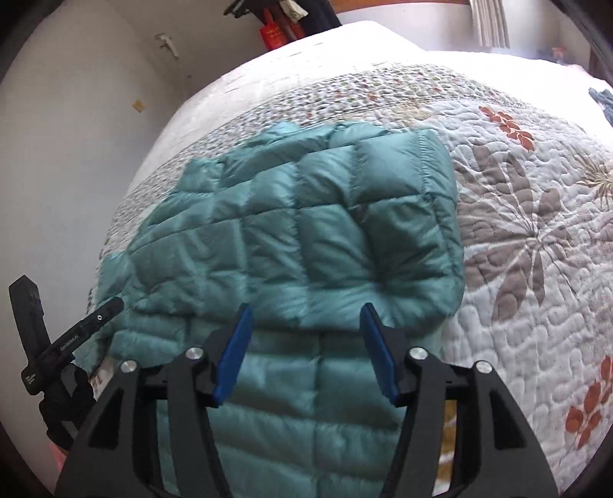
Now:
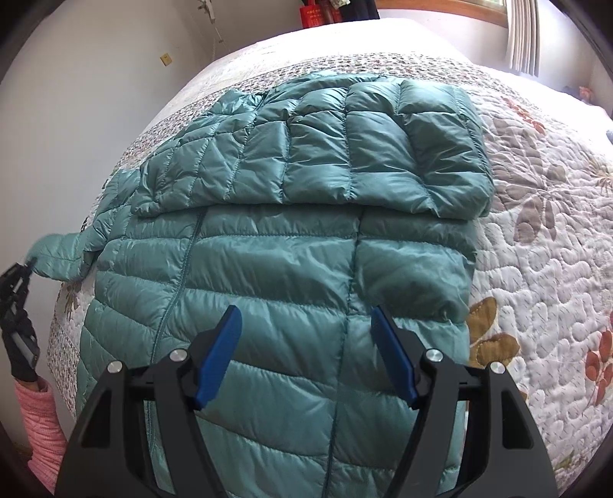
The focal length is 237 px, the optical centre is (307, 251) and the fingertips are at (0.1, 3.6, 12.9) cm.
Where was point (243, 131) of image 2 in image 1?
[204, 230]
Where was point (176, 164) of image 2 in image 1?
[155, 265]
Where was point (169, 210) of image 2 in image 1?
[161, 311]
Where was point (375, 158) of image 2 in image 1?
[329, 275]
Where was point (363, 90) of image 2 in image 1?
[312, 174]
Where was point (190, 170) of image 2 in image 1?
[168, 274]
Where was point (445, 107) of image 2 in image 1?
[406, 187]
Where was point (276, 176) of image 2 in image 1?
[240, 296]
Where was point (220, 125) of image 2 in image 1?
[183, 218]
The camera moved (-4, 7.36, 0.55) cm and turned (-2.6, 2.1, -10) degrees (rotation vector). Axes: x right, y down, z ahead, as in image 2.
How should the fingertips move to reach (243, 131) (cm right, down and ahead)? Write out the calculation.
Match in image 1: (204, 230)
Lens distortion: too large to triangulate
Estimated depth ≈ 20.8 cm
Right of the camera ≈ -6.4 cm
Down from the camera ≈ -11.9 cm
Offset = (right, down, depth) - fingertips = (-6.4, -11.9, 20.8) - (0.1, 3.6, 12.9) = (-6.5, -15.5, 7.9) cm
Between the fingers? no
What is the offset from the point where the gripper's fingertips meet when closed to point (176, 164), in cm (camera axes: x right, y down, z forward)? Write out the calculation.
Match in image 1: (155, 265)
Lens distortion: too large to triangulate
Estimated depth ≈ 22.7 cm
Right of the camera ≈ -15.1 cm
Down from the camera ≈ -9.9 cm
Offset = (right, down, depth) - fingertips = (-15.1, -9.9, 22.7) - (0.1, 3.6, 12.9) = (-15.2, -13.5, 9.8) cm
Between the fingers? no
